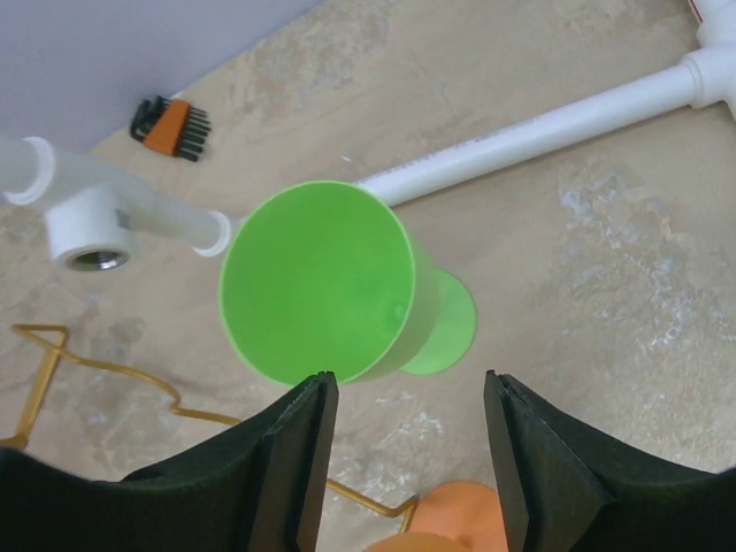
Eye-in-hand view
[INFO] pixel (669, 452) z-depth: 10.9 inches
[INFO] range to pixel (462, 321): 13.2 inches
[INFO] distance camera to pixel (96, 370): 17.4 inches
